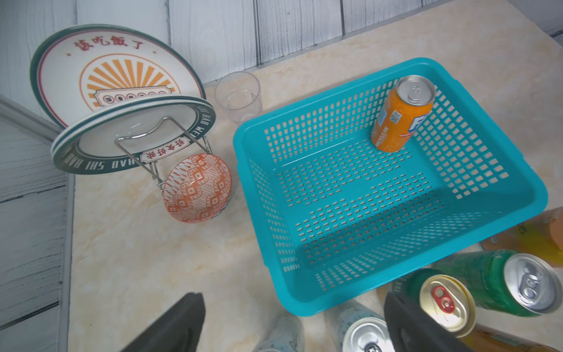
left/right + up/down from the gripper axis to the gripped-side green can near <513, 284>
Aligning the claw with the gripped-side green can near <513, 284> in the tool frame takes 9.2 inches to the right and 3.5 inches down.
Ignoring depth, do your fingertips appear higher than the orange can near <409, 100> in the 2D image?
No.
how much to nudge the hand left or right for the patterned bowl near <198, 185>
Something like 6.7 inches to the left.
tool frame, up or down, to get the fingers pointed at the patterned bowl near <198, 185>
For pointing at the patterned bowl near <198, 185>, the required vertical shift in the gripper's own frame is down.
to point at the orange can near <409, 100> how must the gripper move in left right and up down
6.8 inches to the right and 2.5 inches up, then it's aligned.
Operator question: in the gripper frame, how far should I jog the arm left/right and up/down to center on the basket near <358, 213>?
The sideways and vertical offset from the gripper's axis to the basket near <358, 213> is 4.8 inches to the right and 4.2 inches down.
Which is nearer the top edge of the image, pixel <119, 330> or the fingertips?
The fingertips are nearer the top of the image than pixel <119, 330>.
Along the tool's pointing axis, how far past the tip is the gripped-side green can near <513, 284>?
I'd say 3.0 inches.
